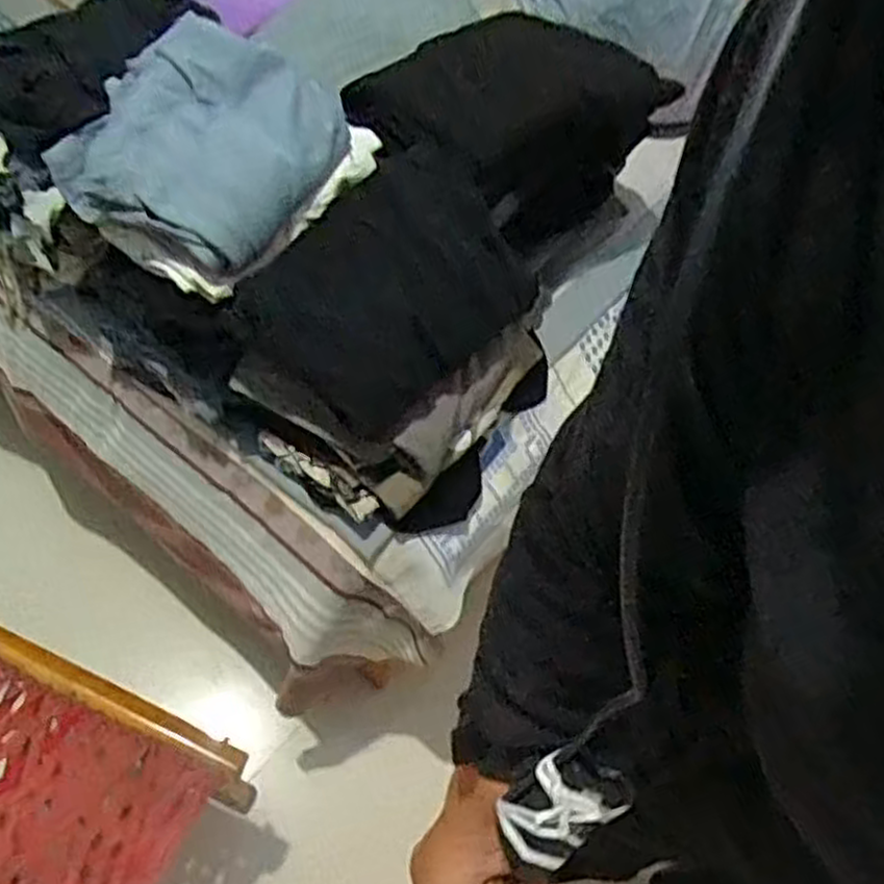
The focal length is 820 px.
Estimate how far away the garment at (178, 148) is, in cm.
71.8
